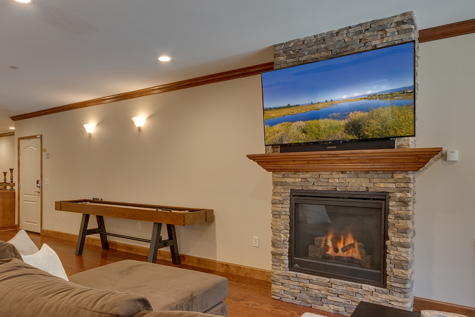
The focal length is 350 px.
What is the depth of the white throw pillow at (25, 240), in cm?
167.7
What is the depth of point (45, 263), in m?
1.54
